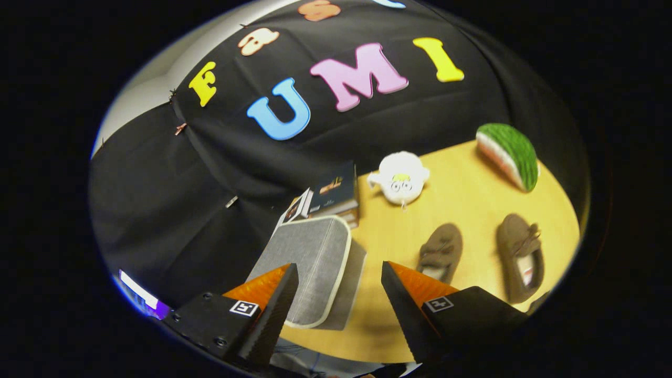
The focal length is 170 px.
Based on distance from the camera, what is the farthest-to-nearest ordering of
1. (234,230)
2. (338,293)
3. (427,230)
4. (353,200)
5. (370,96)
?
(234,230) → (370,96) → (353,200) → (427,230) → (338,293)

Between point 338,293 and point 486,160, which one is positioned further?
point 486,160

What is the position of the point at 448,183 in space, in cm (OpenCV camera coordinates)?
(34.9, -4.6, 48.1)

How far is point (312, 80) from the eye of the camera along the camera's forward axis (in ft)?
1.974

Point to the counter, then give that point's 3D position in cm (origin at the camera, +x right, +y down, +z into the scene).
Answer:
[462,194], at (35.4, -0.4, 41.5)

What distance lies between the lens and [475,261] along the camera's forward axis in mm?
255

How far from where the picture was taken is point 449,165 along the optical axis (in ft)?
1.775

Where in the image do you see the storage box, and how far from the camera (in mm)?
[310, 262], 278 mm

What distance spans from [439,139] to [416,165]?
0.386 metres

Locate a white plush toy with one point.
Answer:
[400, 178]

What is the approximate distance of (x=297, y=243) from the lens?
342 millimetres

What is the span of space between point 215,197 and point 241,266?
1.814 feet

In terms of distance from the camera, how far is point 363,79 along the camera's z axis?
573mm

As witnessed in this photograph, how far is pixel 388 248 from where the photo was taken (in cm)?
43.0

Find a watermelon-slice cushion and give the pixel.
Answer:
(509,155)

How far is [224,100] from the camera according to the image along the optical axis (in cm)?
66.8

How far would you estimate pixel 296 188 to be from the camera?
3.448 feet

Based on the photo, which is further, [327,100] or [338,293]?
[327,100]

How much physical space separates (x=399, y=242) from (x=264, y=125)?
87.9cm

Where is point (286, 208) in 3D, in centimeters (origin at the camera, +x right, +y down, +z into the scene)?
(-38.2, 10.4, 117.4)

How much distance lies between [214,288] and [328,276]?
95.7cm
